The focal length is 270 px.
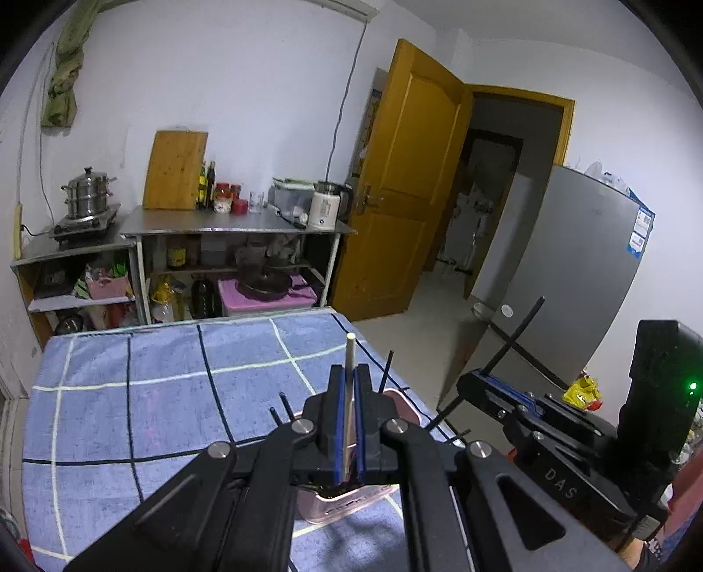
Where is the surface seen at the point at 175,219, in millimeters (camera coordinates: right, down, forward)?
(-815, -389, 1046)

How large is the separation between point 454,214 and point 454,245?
1.588ft

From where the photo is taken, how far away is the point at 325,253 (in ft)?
5.323

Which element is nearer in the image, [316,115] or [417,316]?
[316,115]

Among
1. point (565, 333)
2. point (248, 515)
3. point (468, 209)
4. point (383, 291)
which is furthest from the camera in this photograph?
point (468, 209)

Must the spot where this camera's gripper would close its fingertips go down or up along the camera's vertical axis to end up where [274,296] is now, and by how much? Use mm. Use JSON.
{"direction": "up", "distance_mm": 66}

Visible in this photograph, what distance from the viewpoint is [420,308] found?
2.475 m

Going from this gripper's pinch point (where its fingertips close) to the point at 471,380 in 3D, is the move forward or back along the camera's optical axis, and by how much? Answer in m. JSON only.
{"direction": "forward", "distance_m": 0.027}

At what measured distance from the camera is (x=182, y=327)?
500mm

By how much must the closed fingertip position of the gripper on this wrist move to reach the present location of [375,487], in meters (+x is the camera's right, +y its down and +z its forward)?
(0.034, 0.186, 0.137)

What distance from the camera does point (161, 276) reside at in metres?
1.283

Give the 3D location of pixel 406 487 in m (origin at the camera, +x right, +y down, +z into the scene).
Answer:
(0.015, 0.048, 0.058)

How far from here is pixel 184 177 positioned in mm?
1132

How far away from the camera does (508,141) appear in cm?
222.8

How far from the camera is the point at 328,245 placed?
5.304 ft

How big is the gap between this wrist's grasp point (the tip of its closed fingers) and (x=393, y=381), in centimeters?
42.9

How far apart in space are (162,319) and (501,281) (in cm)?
308.5

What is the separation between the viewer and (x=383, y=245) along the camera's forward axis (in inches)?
69.03

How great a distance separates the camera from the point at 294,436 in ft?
0.244

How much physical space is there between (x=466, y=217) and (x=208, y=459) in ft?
13.288

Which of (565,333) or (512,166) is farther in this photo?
(512,166)

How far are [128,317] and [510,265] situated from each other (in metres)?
3.265

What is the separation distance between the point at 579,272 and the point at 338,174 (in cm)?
153.5

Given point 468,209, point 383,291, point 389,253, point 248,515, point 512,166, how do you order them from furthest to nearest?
1. point 468,209
2. point 512,166
3. point 383,291
4. point 389,253
5. point 248,515

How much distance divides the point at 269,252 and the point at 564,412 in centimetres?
161.4

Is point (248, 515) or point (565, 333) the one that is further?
point (565, 333)

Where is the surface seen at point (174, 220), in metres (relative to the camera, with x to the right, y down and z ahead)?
(-0.815, -0.386, 1.040)
